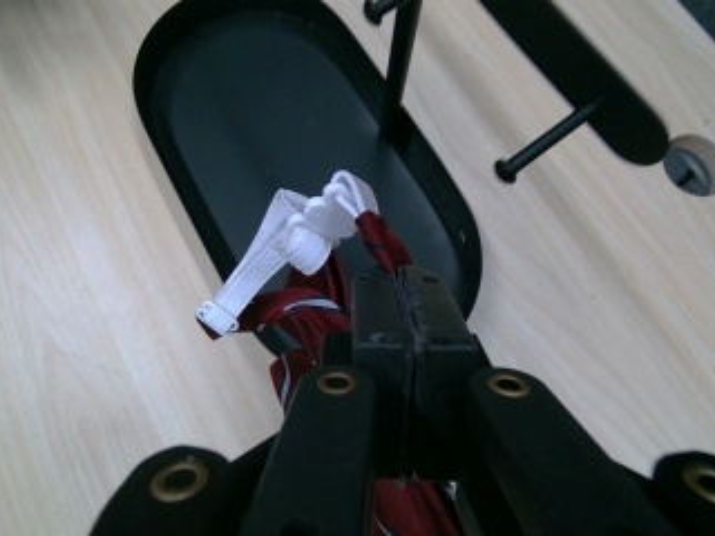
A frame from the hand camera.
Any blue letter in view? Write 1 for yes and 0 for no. 0
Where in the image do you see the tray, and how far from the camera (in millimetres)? (242, 123), 344 millimeters
